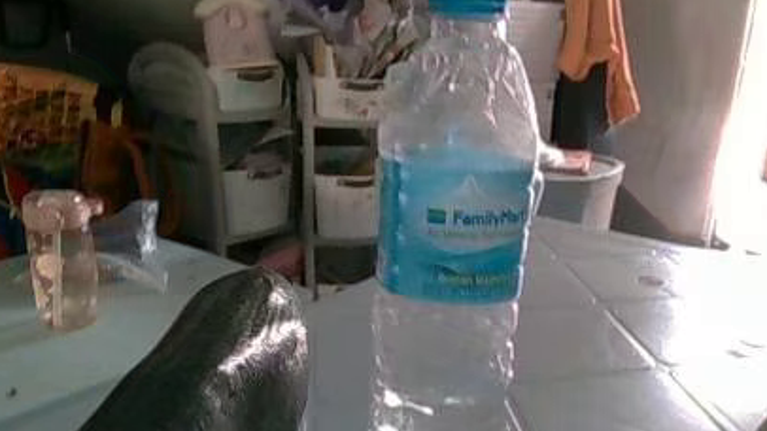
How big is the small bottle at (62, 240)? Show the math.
Physical span ≈ 18.8 cm
Opposite edges: (62, 191), (62, 329)
Span in pixels = 329 - 191 = 138 px
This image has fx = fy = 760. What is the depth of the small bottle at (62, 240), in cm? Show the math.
Depth = focal length × physical span / span in pixels = 760 × 18.8 / 138 = 103.5 cm
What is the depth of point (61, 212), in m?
1.009
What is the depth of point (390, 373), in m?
0.301
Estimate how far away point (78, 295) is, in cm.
104.4
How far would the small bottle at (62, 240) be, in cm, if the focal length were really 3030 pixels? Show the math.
Depth = focal length × physical span / span in pixels = 3030 × 18.8 / 138 = 412.8 cm
